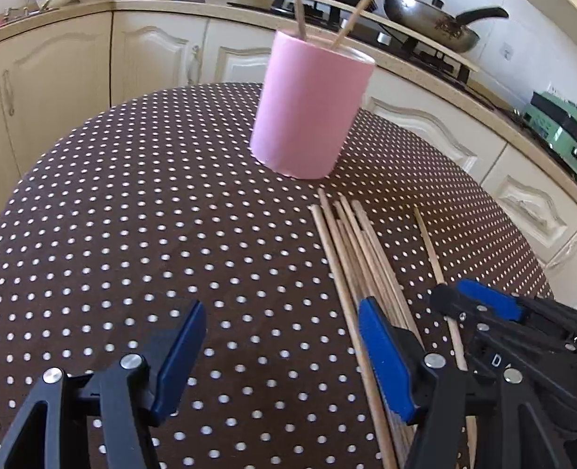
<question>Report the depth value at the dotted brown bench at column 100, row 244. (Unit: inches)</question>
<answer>~5.6 in.</answer>
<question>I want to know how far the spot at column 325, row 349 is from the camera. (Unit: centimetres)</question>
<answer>~14.2 cm.</answer>
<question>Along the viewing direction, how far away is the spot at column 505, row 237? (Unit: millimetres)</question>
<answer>~289 mm.</answer>
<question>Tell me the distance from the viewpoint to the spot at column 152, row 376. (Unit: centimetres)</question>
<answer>~6.7 cm.</answer>
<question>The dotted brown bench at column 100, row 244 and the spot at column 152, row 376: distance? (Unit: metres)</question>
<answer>~0.110 m.</answer>
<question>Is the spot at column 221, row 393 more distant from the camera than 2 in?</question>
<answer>Yes.</answer>
